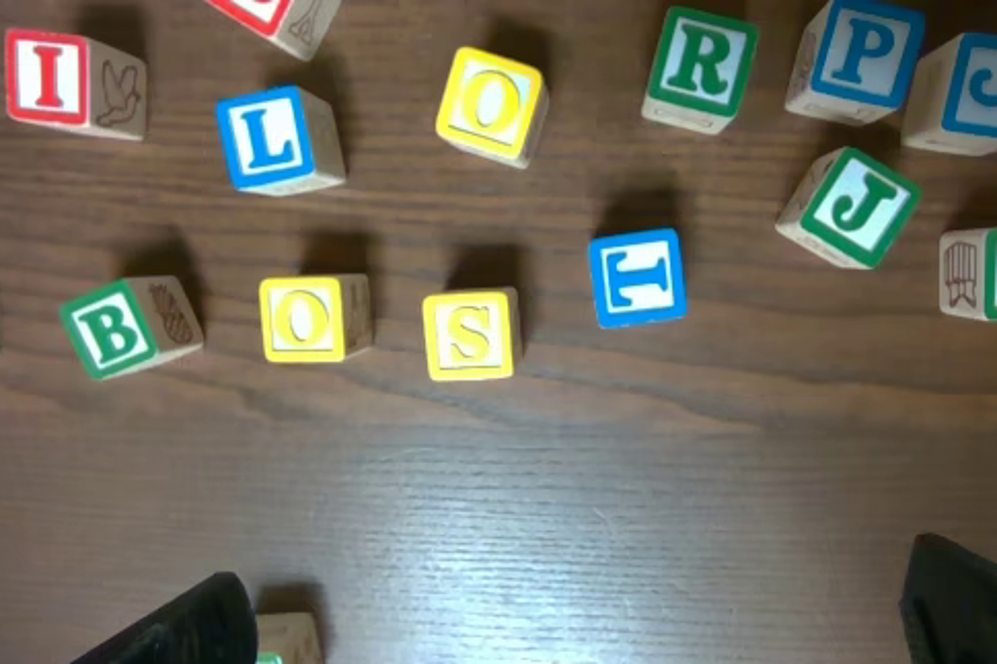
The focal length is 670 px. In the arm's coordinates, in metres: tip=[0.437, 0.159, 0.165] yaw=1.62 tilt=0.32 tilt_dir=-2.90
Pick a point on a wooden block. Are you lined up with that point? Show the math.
Wooden block: at (132, 321)
Going straight down, the gripper lands at: (585, 405)
Offset right in the picture ≈ -0.164 m
Offset up in the picture ≈ 0.033 m
Picture right, in the arm's axes = (cos(yaw), sin(yaw)) = (cos(1.62), sin(1.62)) = (-0.049, 0.999)
Picture up, in the arm's axes = (-sin(yaw), cos(yaw)) = (-0.999, -0.049)
Move = offset right × picture right + offset up × picture up = -0.164 × (-0.049, 0.999) + 0.033 × (-0.999, -0.049) = (-0.025, -0.165) m
Goal = tip + move = (0.437, 0.159) + (-0.025, -0.165) = (0.412, -0.006) m
Length of the move = √((-0.025)² + (-0.165)²) = 0.167 m
Lined up (within 0.02 m)? 0.167 ≥ 0.02, so no
